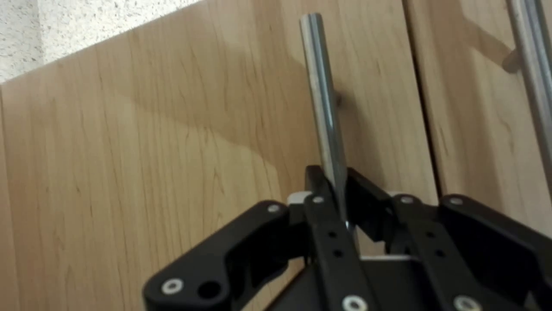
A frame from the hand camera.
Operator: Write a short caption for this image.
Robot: Black robot gripper at a wooden cabinet's handle
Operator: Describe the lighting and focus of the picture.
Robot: Soft indoor light with shadows, slightly blurry
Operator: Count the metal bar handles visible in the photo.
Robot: There are two metal bar handles.
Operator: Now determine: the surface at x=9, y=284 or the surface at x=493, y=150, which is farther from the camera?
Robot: surface at x=9, y=284
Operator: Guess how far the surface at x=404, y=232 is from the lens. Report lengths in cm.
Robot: 10.0
